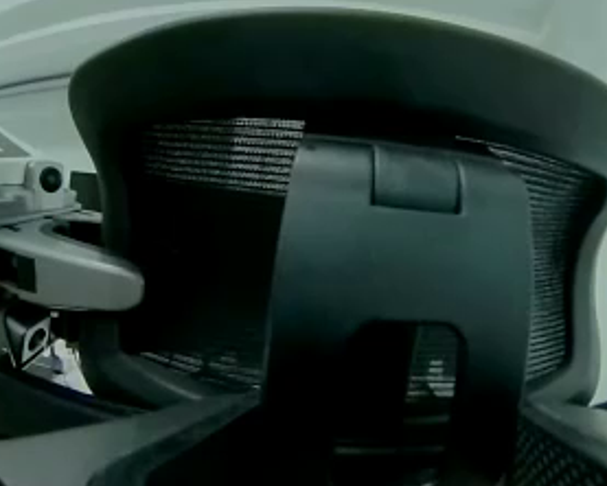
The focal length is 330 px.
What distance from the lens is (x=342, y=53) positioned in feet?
0.336

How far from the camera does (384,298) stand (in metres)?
0.089

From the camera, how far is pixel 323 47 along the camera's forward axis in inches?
4.05

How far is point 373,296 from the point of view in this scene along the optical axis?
89 mm

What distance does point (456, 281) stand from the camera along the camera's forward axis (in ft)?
0.286

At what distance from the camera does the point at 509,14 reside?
886 millimetres

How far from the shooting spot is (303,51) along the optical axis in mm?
105

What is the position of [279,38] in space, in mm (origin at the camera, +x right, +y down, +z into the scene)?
(-10, -70, 105)

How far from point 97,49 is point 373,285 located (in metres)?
1.530

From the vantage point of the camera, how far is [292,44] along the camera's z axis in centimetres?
10.5

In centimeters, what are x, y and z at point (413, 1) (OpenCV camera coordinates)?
(33.7, -82.8, 92.8)

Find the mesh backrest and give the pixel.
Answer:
[218,217]
